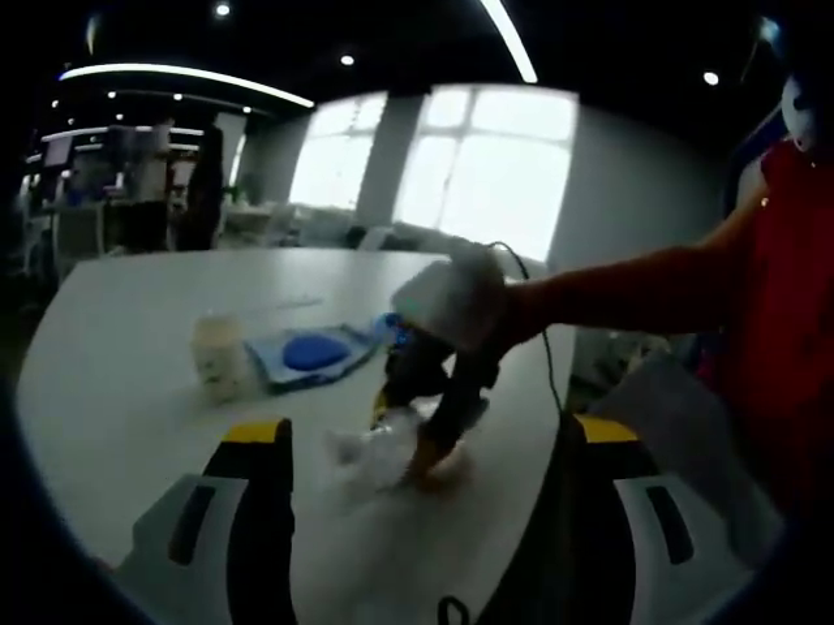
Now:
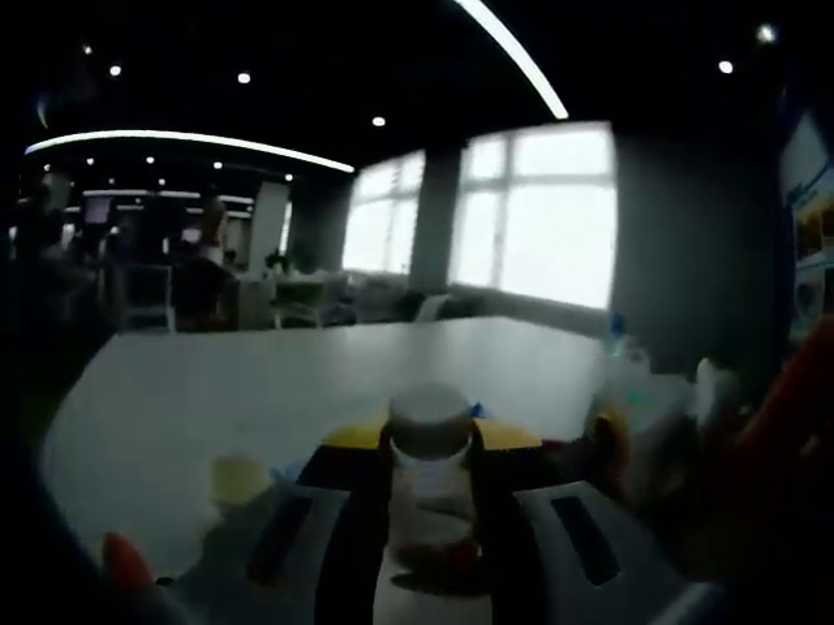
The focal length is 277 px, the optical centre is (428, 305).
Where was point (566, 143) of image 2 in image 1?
[529, 103]
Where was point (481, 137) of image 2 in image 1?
[446, 85]
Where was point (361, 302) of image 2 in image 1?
[307, 234]
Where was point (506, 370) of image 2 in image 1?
hidden
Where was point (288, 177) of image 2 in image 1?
[246, 109]
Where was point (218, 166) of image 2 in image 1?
[178, 98]
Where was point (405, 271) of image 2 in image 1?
[352, 207]
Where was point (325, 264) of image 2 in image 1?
[273, 197]
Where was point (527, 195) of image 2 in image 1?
[482, 145]
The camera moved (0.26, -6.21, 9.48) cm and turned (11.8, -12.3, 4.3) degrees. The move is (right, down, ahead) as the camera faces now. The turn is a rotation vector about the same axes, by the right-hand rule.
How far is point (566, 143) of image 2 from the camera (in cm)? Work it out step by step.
Same point in image 1: (529, 103)
Lens distortion: too large to triangulate
Estimated depth ≈ 208.2 cm
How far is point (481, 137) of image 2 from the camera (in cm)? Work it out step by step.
Same point in image 1: (446, 85)
Lens distortion: too large to triangulate
Estimated depth ≈ 272.6 cm
